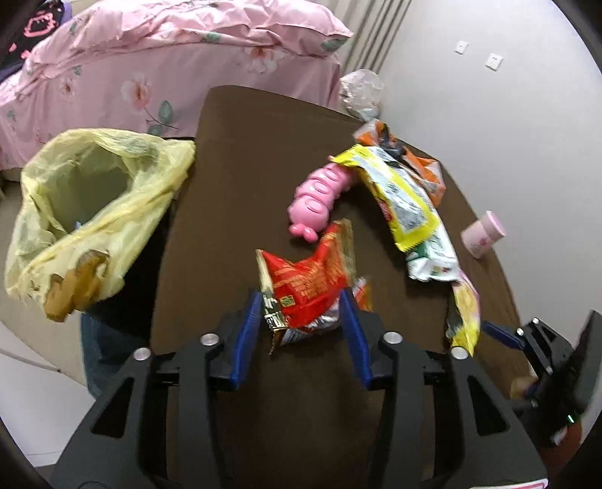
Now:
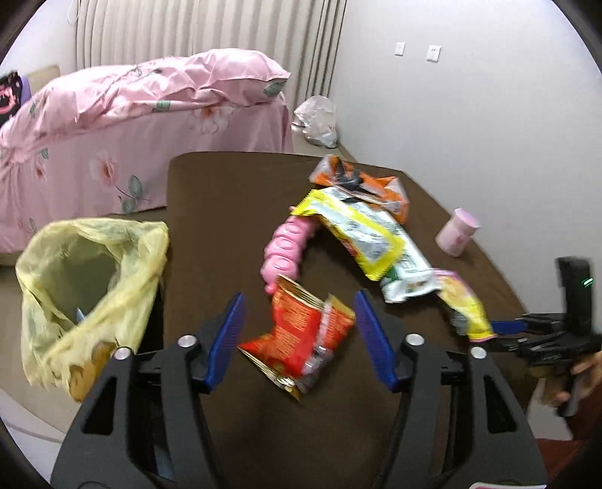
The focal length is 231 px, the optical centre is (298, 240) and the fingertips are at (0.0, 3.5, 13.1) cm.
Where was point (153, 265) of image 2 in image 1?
[170, 177]
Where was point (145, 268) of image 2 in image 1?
[160, 180]
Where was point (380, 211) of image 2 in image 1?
[418, 186]
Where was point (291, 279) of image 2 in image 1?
[319, 225]
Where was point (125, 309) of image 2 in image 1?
[127, 220]
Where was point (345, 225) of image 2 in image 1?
[385, 187]
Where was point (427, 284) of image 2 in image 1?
[450, 272]
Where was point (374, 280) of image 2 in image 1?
[402, 251]
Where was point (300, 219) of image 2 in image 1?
[339, 168]
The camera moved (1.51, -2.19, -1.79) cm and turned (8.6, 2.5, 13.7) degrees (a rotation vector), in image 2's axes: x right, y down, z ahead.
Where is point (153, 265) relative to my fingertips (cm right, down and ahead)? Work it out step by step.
Match in image 1: (170, 177)
Lens distortion: too large to triangulate
Estimated depth ≈ 17.7 cm
Right of the camera ≈ -13.0 cm
Down from the camera ≈ 2.3 cm
Offset = (right, down, depth) − fingertips = (-13.0, 2.3, 17.7) − (0.0, 3.5, 13.1) = (-13.0, -1.2, 4.6) cm
If I closed now, would that point be between the fingertips? no
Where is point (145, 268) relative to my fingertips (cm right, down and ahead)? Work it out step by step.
Match in image 1: (160, 180)
Lens distortion: too large to triangulate
Estimated depth ≈ 17.2 cm
Right of the camera ≈ -13.7 cm
Down from the camera ≈ 2.5 cm
Offset = (right, down, depth) − fingertips = (-13.7, 2.5, 17.2) − (0.0, 3.5, 13.1) = (-13.7, -1.0, 4.1) cm
If I closed now, would that point be between the fingertips? no
